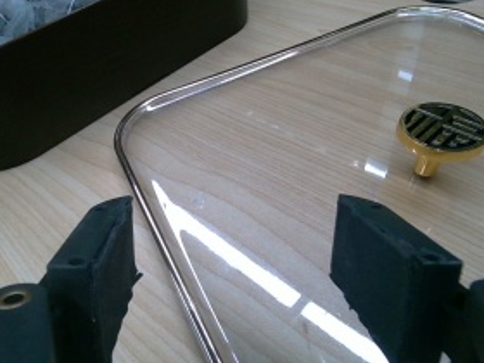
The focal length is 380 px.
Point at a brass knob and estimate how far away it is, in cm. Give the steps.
Position in the image: (443, 130)
Opposite edges: (406, 148), (479, 116)
Size in pixels = √((479 - 406)² + (148 - 116)²) = 80 px
Physical size ≈ 3.3 cm
Distance from the camera = focal length · physical size / size in pixels = 380 · 3.3 / 80 = 15.7 cm
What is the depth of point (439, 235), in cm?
15.2
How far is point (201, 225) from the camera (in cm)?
17.2
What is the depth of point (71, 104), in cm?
21.9
